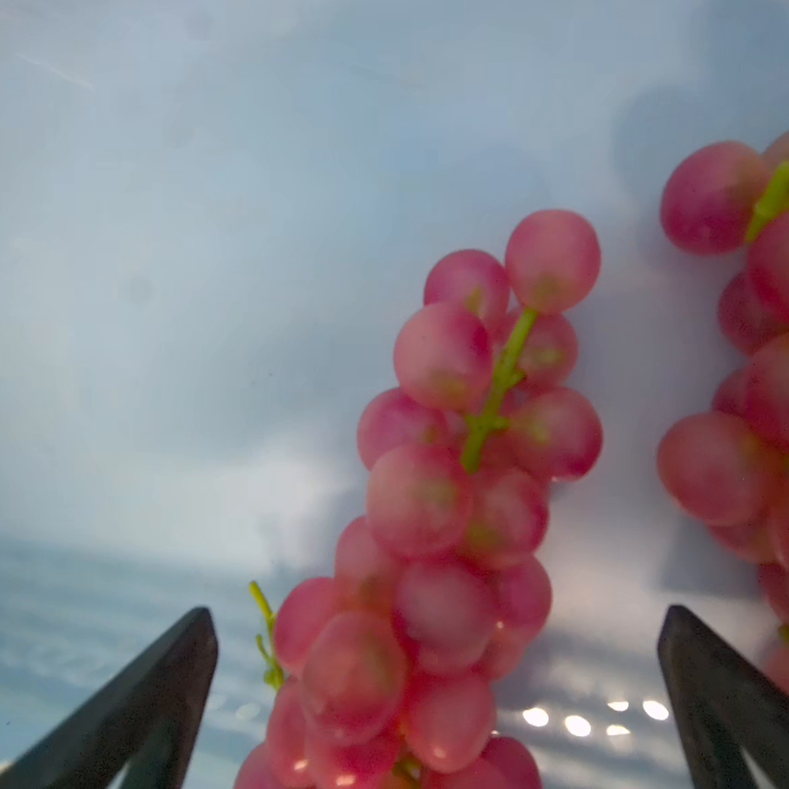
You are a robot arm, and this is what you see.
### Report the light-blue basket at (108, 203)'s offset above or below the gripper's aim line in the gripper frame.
70 millimeters up.

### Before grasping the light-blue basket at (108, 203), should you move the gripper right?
No.

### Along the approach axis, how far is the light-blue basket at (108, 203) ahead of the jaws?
~78 millimeters.

